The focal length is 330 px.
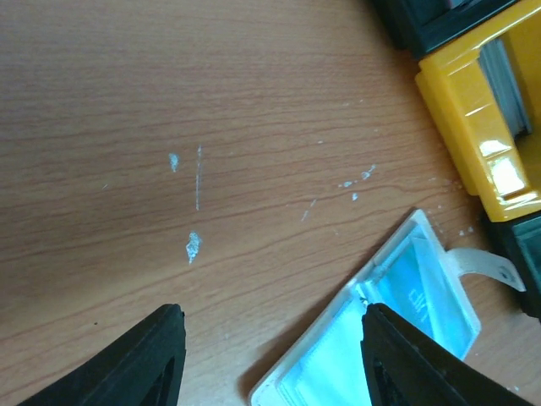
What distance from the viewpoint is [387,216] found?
0.209 m

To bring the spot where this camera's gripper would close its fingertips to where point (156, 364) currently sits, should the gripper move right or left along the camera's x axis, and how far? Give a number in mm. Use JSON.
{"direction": "left", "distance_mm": 27}

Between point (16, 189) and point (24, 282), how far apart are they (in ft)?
0.110

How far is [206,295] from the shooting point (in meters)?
0.148

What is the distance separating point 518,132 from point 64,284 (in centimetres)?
33.6

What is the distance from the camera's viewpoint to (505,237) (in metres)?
0.224

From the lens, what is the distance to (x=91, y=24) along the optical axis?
136mm

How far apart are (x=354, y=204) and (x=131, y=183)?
123 mm

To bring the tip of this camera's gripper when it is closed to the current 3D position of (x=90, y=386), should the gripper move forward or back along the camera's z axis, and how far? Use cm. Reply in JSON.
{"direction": "back", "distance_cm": 4.1}

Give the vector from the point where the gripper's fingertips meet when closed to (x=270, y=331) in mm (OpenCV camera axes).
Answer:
(0, 28, 66)

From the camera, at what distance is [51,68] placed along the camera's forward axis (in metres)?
0.127

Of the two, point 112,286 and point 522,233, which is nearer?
point 112,286

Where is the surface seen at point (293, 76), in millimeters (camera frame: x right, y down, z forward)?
(14, -71, 184)

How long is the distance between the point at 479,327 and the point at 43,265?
0.271m

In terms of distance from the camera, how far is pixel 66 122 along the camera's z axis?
128 mm

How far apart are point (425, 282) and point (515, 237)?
2.93 inches

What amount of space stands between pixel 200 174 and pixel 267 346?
0.289 feet

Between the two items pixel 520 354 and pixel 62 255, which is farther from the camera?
pixel 520 354

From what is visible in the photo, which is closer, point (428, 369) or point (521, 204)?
point (428, 369)

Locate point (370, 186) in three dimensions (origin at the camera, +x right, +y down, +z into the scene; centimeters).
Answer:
(6.4, -1.1, 20.4)

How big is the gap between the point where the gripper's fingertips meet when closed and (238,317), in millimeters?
63

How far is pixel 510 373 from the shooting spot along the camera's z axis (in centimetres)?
25.9

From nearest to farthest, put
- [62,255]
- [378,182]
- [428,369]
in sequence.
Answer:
1. [428,369]
2. [62,255]
3. [378,182]

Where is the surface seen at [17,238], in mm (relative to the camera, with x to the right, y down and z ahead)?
(-89, 12, 117)

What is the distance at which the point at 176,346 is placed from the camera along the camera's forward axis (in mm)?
91

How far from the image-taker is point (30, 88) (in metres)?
0.123

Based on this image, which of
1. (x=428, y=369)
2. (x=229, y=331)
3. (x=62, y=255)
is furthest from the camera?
(x=229, y=331)
